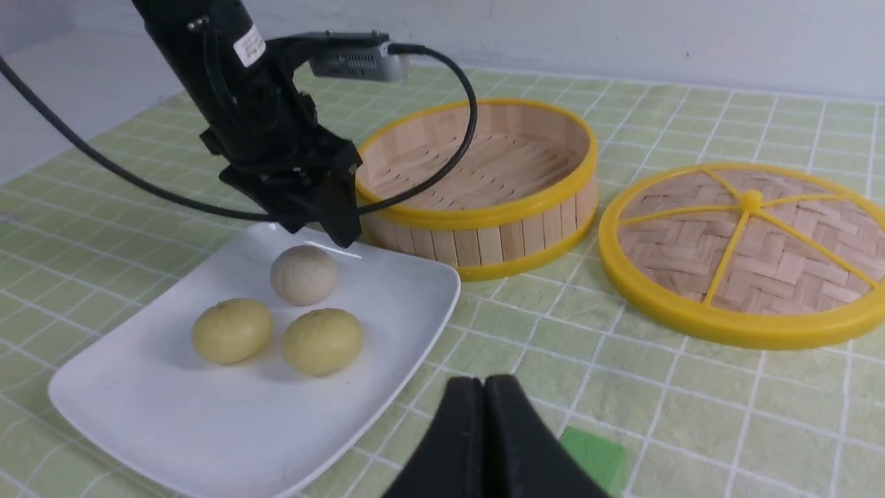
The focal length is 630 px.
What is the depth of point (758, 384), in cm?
39.0
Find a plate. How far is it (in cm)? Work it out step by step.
Position in the image: (172, 429)
Opposite edges: (129, 466), (411, 256)
Apparent size = sqrt((411 - 129)**2 + (466 - 256)**2) = 352 px
Physical size ~ 24.4 cm
Distance = focal length * physical size / apparent size = 630 * 24.4 / 352 = 43.7 cm
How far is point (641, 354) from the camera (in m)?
0.421
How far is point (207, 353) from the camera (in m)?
0.448
